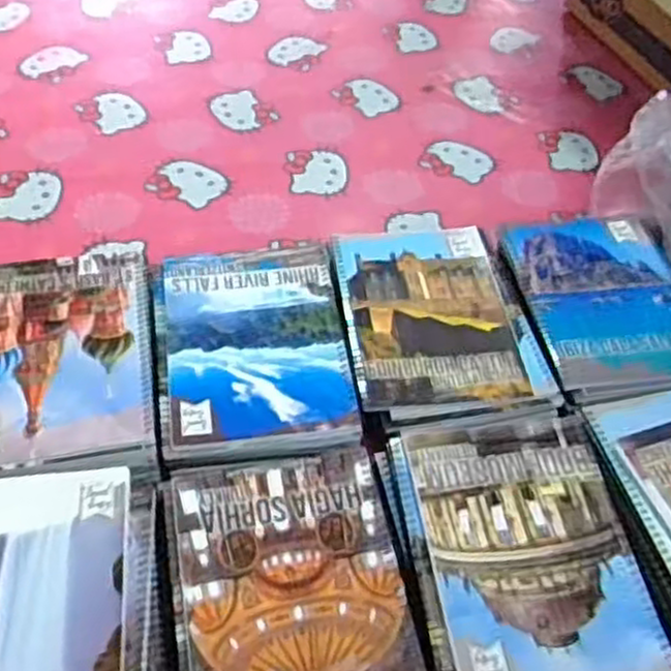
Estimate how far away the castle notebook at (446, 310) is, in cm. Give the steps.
Edge pixels: (408, 232), (443, 406)
Actual size ≈ 15.8 cm
Size in the image = √((443 - 408)² + (406 - 232)²) = 177 px
Focal length ≈ 780 px
Depth = focal length × actual size / size in the image = 780 × 15.8 / 177 = 69.6 cm
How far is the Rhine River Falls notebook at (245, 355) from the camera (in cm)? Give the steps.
Edge pixels: (257, 252), (257, 457)
Actual size ≈ 17.3 cm
Size in the image = 457 - 252 = 205 px
Depth = focal length × actual size / size in the image = 780 × 17.3 / 205 = 65.8 cm
